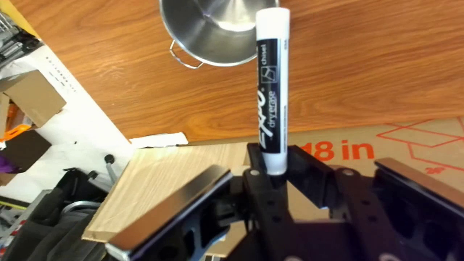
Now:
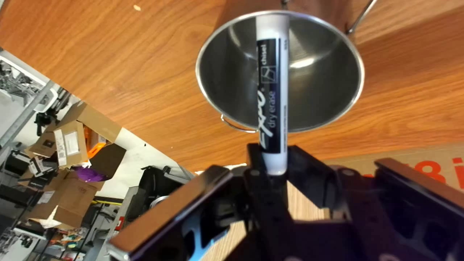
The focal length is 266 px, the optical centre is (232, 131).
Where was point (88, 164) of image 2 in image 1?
[2, 146]
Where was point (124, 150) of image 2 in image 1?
[49, 144]
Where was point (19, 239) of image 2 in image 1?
out of view
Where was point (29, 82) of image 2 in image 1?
out of view
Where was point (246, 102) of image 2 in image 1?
[193, 38]
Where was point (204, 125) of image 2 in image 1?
[150, 81]
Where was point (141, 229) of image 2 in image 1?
on the gripper
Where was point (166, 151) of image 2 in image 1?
[106, 108]
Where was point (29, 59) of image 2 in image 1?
out of view
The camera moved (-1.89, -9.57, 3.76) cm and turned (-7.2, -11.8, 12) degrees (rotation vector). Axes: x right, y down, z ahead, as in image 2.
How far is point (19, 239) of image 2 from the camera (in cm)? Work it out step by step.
Match in image 1: out of view, so can't triangulate
Depth by eye: about 329.1 cm
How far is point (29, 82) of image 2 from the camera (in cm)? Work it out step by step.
Match in image 1: out of view, so can't triangulate
Depth by eye: about 136.2 cm
